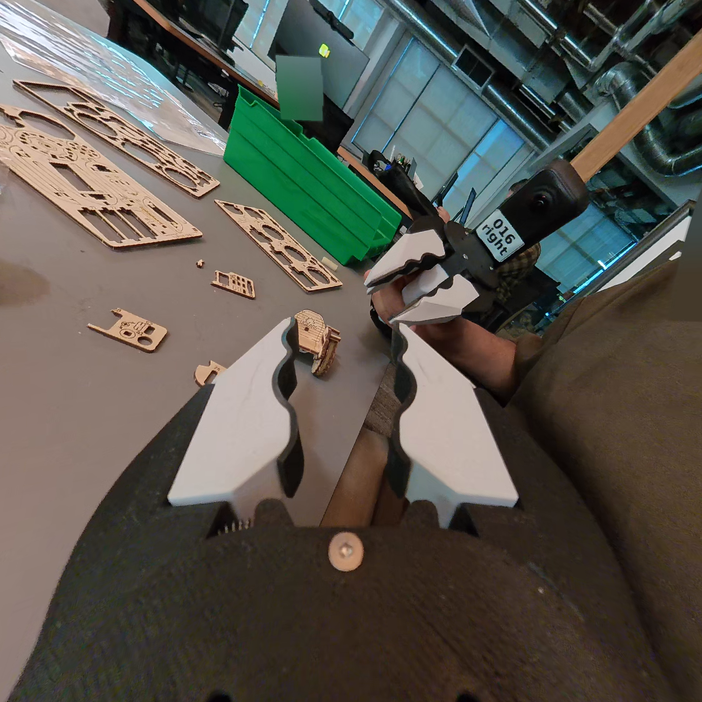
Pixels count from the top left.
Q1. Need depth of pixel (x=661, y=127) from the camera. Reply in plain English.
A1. I'd say 109.3 in.

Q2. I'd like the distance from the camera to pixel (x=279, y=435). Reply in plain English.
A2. Looks like 3.0 in.

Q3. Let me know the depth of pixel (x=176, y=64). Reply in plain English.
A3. Approximately 105.8 in.

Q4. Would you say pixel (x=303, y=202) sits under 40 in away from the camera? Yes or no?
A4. yes

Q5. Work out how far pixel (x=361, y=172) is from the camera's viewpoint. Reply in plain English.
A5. Roughly 60.6 in from the viewpoint.

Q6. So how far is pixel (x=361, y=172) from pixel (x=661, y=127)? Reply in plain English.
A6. Roughly 131.4 in.

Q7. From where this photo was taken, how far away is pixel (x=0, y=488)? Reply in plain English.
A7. 4.0 in or so.

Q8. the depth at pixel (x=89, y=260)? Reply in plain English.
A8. Depth: 7.4 in.

